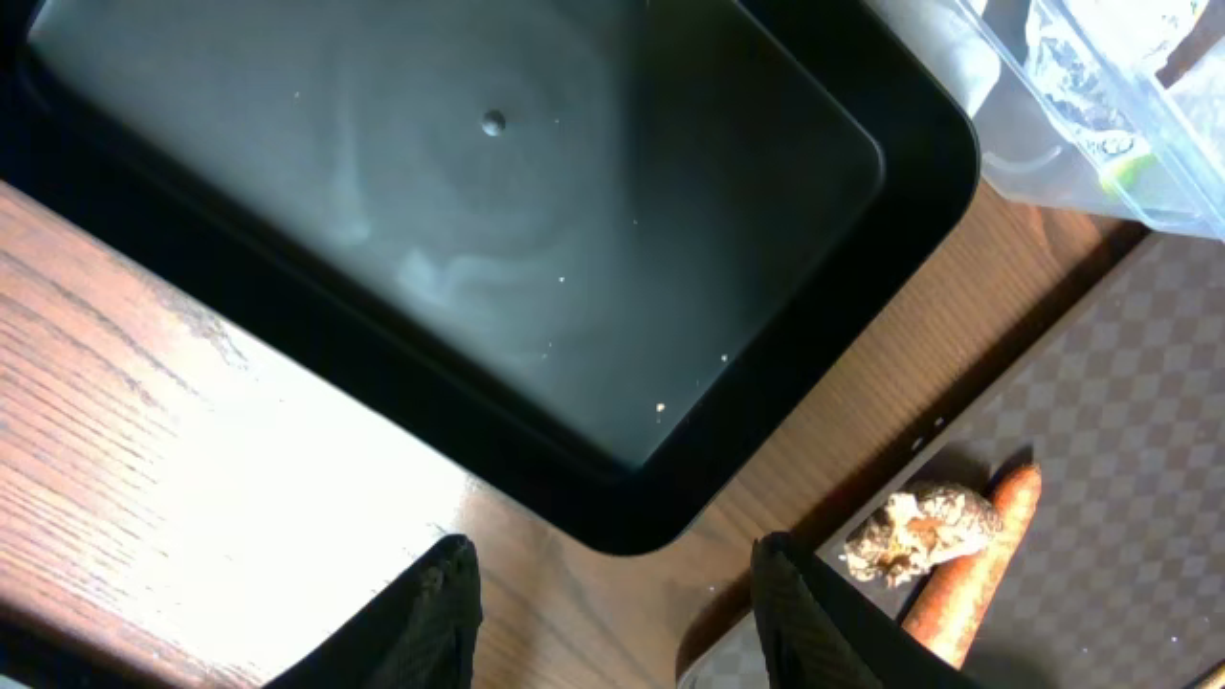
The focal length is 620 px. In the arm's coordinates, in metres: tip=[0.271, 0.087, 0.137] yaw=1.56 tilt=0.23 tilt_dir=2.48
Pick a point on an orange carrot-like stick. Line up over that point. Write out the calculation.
Orange carrot-like stick: at (946, 615)
Spot straight below the gripper: (560, 331)
Error right in the picture ~ 0.167 m
Error up in the picture ~ -0.129 m
Picture right, in the arm's axes = (cos(yaw), sin(yaw)) = (cos(1.56), sin(1.56)) = (0.011, 1.000)
Picture up, in the arm's axes = (-sin(yaw), cos(yaw)) = (-1.000, 0.011)
Move = error right * picture right + error up * picture up = 0.167 * (0.011, 1.000) + (-0.129) * (-1.000, 0.011) = (0.131, 0.166) m
Goal = tip + move = (0.271, 0.087) + (0.131, 0.166) = (0.402, 0.253) m
Length of the move = sqrt(0.131**2 + 0.166**2) = 0.211 m
Lined up before moving (within 0.02 m)? 0.211 >= 0.02, so no
